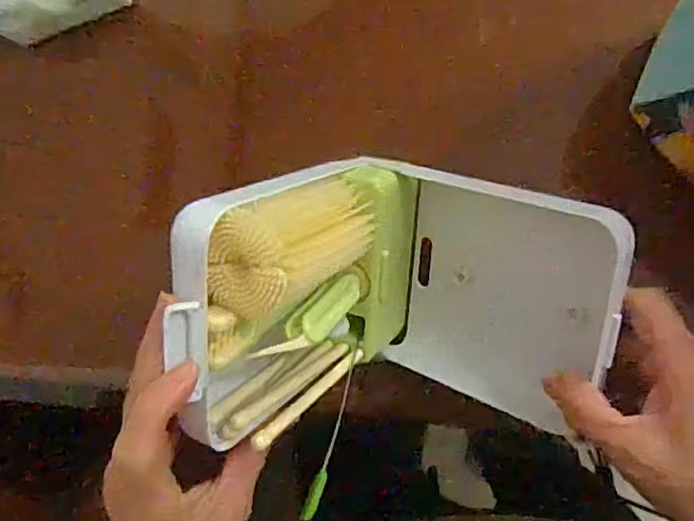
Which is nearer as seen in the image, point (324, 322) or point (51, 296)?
point (324, 322)

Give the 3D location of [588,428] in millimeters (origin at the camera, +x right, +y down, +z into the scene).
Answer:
(109, 76, 279)

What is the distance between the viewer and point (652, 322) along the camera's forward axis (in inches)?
11.01

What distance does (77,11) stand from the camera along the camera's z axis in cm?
42.0

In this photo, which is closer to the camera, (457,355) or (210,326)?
(210,326)

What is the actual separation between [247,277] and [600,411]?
16.8cm

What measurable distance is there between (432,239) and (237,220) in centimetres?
14.9

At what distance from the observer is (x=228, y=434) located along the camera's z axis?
291 millimetres

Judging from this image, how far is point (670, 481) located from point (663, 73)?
0.795 ft

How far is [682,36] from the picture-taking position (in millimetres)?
357

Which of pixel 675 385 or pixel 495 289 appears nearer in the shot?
pixel 675 385

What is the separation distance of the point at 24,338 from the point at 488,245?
17.13 inches

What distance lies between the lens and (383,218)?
332mm

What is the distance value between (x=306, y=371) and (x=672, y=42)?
0.939 feet

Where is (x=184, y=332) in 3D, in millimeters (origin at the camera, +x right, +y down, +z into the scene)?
(-66, 29, 254)

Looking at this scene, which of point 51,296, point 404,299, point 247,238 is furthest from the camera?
point 51,296

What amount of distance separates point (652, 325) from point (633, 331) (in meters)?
0.013

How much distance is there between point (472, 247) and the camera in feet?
1.146

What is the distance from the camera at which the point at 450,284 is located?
366 millimetres

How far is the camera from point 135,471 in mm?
251

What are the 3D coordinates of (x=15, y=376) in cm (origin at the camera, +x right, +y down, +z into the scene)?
(-29.2, 10.2, 55.7)

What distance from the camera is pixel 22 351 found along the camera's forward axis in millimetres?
561

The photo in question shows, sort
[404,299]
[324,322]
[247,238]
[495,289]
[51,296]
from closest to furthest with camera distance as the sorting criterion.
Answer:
[247,238] → [324,322] → [495,289] → [404,299] → [51,296]
